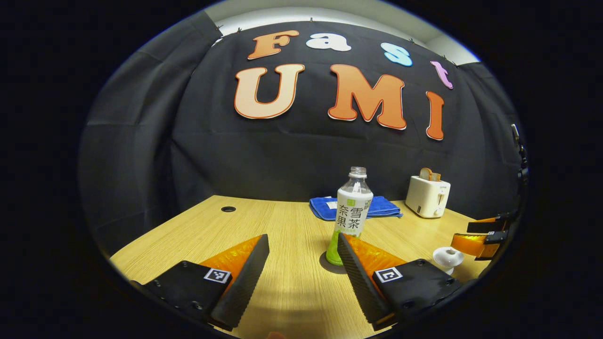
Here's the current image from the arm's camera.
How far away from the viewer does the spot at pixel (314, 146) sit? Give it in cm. approx. 53.6 cm
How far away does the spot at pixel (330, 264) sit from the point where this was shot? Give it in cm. approx. 21.7 cm
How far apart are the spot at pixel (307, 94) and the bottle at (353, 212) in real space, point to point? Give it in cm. approx. 49.8 cm
